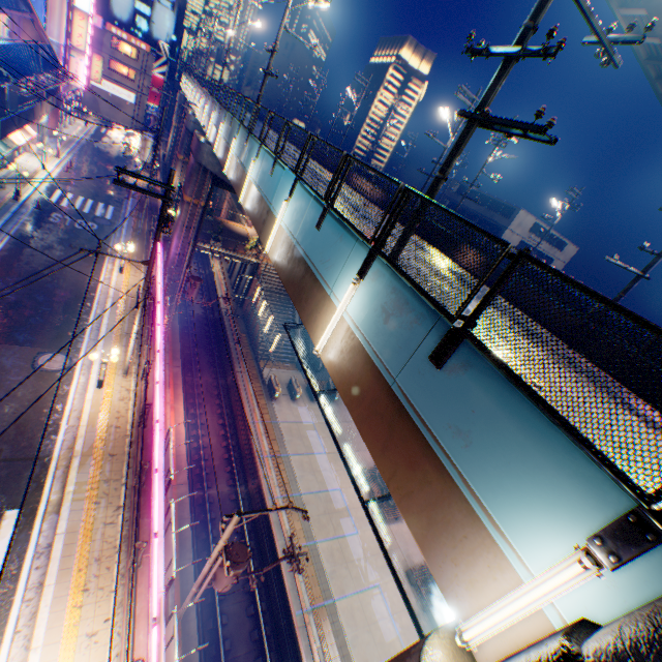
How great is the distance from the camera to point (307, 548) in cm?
1939

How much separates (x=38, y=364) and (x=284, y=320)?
21577mm

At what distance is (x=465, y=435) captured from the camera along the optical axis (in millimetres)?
4145

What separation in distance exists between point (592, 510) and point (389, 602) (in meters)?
21.3

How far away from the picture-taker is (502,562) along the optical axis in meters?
3.61

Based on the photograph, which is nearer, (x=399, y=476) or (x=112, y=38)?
(x=399, y=476)

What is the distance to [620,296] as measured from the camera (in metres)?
14.2

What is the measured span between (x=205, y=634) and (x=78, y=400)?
12252mm

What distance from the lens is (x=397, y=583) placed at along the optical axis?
13.3 metres

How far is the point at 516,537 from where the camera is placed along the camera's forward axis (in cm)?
350

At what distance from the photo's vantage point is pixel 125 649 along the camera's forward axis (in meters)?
8.17

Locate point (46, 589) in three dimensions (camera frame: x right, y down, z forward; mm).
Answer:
(-7890, 7145, 9164)

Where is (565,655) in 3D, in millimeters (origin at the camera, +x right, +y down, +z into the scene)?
(1814, 2510, 2562)

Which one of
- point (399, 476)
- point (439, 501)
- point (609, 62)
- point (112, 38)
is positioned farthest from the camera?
point (112, 38)

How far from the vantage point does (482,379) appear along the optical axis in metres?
4.08

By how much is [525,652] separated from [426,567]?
22.5m

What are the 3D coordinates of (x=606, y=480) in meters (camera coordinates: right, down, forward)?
(2.47, 1.34, 2.97)

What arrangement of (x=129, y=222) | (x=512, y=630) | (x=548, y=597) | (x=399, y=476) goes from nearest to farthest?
(x=548, y=597) → (x=512, y=630) → (x=399, y=476) → (x=129, y=222)

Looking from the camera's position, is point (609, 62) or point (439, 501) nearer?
point (439, 501)

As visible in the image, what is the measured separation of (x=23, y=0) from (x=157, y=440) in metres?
38.9

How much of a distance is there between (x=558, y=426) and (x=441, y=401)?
1.40 meters

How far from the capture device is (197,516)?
19.3m

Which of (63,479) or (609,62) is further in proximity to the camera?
(63,479)
